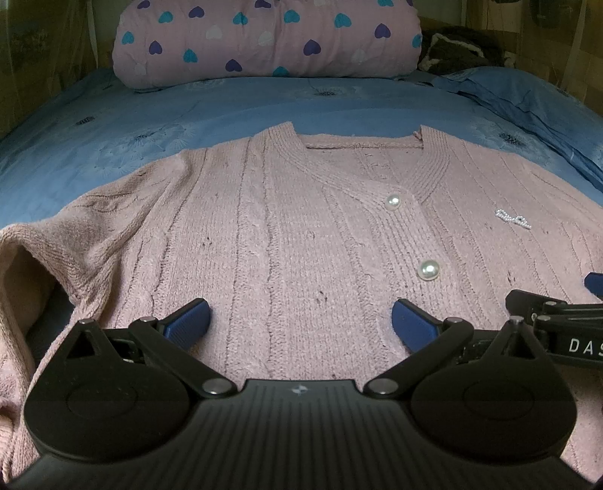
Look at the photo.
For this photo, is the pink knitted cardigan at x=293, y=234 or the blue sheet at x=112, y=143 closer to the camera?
Looks like the pink knitted cardigan.
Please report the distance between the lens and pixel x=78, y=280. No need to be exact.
Its depth is about 0.12 meters.
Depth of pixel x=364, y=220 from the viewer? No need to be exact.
Around 0.20 meters.
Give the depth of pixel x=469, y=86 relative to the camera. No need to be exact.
Its depth is about 0.58 meters.
